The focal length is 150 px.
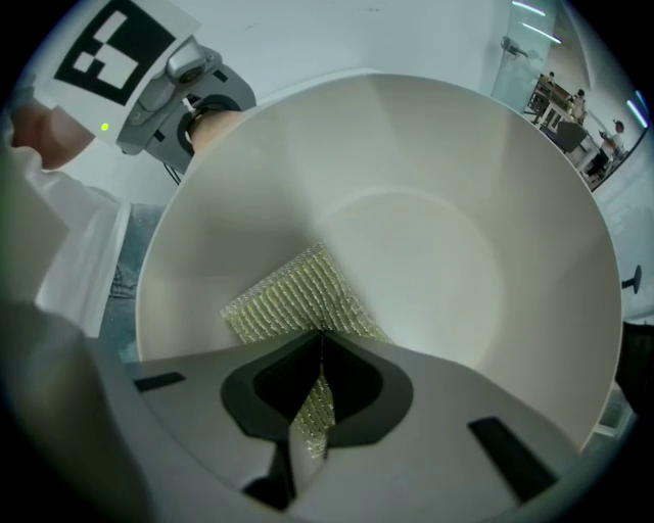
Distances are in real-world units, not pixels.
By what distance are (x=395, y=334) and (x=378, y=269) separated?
0.170 ft

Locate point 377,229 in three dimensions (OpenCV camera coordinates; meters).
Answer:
(0.041, -0.021, 0.119)

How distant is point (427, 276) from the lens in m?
0.109

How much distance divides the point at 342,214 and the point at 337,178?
33mm

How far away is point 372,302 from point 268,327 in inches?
3.37

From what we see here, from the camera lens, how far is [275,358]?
0.065 meters

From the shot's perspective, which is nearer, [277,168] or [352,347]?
[352,347]

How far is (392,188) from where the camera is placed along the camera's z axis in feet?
0.409

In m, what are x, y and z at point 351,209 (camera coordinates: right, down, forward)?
(0.021, -0.038, 0.124)

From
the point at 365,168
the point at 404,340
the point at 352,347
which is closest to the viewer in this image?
the point at 352,347

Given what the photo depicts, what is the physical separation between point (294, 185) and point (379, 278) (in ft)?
0.331

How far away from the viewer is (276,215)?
117 mm

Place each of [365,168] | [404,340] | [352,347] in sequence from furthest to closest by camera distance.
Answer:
[365,168] > [404,340] > [352,347]

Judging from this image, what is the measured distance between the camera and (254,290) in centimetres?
11.7

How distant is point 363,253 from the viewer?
115 mm

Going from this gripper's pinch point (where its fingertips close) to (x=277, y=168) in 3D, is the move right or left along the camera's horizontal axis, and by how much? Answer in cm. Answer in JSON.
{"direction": "left", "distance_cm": 3.3}

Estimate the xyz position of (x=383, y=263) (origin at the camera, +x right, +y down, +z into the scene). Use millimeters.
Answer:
(44, 5, 113)

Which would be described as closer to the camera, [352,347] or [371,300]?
[352,347]

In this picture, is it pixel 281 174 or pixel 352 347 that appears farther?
pixel 281 174

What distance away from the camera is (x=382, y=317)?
0.367ft

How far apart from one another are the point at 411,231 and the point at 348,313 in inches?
3.30

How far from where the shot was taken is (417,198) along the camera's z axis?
4.79 inches

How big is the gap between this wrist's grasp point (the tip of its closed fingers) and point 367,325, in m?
0.041

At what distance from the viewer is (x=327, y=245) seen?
0.411 ft

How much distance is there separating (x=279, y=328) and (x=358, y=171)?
0.148 metres

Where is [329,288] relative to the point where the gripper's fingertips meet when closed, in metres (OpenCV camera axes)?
(0.010, -0.027, 0.014)
